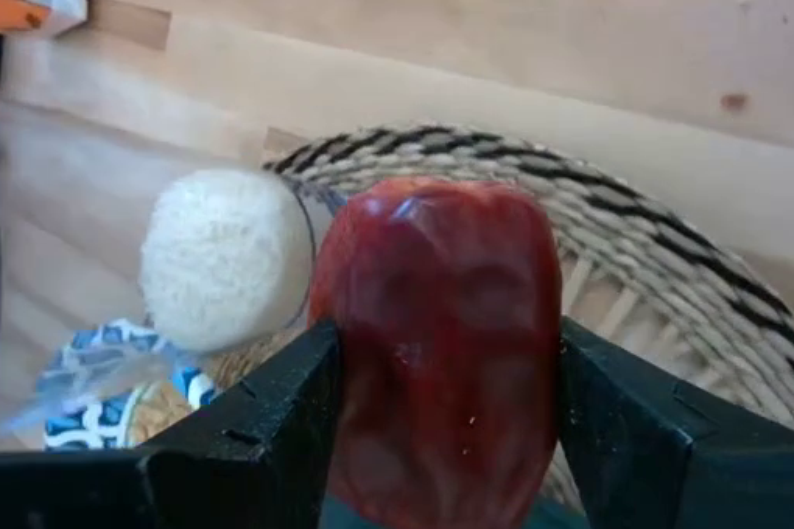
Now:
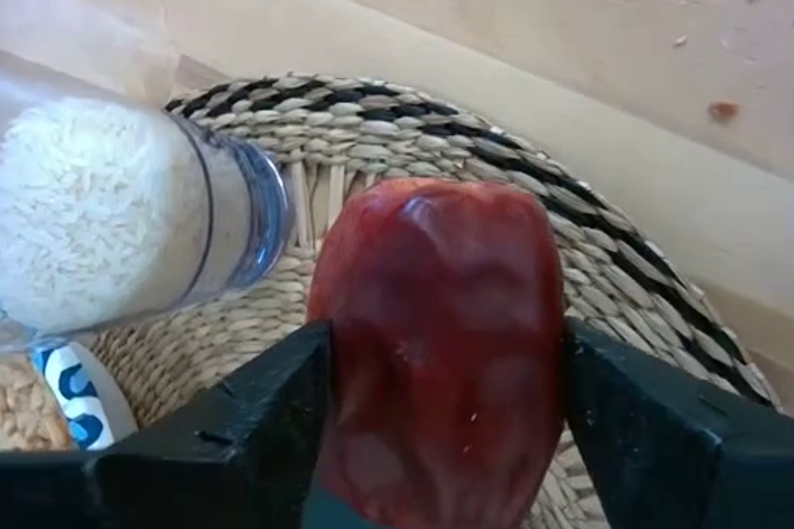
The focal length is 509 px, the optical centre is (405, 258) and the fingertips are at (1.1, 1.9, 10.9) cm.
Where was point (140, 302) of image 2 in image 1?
[269, 321]
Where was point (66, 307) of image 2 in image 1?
[215, 329]
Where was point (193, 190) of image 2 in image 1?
[297, 226]
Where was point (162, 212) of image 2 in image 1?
[278, 246]
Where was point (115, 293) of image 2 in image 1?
[250, 314]
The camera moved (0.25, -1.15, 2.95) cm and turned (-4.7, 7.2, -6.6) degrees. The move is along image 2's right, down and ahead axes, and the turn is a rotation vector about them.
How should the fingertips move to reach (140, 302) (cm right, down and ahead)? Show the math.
Same point in image 1: (269, 321)
Lens distortion: small
With the camera's turn undone = (269, 321) rotated by (4.7, -7.2, 6.6) degrees = (195, 260)
Shift in x = 195 - 140 = 55 px
Pixels from centre = 195 - 405 = -210 px
Depth = (focal length * move right - pixels from centre * move ahead) / shift = (509 * 0.25 - (-210) * 2.95) / 55 = (127.25 - (-619.5)) / 55 = 746.75 / 55 = 13.6 cm
Right of the camera = (x - centre x) * depth / focal length = (140 - 405) * 13.6 / 509 = -7.1 cm
Down from the camera = (y - centre y) * depth / focal length = (302 - 258) * 13.6 / 509 = 1.2 cm
From the fingertips = (right, down, depth) - fingertips = (-7.1, 1.2, 13.6) - (1.1, 1.9, 10.9) = (-8.2, -0.7, 2.7) cm
Between the fingers? no
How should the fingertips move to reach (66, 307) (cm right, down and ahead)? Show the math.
Same point in image 1: (215, 329)
Lens distortion: small
With the camera's turn undone = (215, 329) rotated by (4.7, -7.2, 6.6) degrees = (135, 263)
Shift in x = 135 - 66 = 69 px
Pixels from centre = 135 - 405 = -270 px
Depth = (focal length * move right - pixels from centre * move ahead) / shift = (509 * 0.25 - (-270) * 2.95) / 69 = (127.25 - (-796.5)) / 69 = 923.75 / 69 = 13.4 cm
Right of the camera ≈ -9.1 cm
Down from the camera ≈ 1.3 cm
From the fingertips = (right, down, depth) - fingertips = (-9.1, 1.3, 13.4) - (1.1, 1.9, 10.9) = (-10.2, -0.6, 2.5) cm
Between the fingers? no
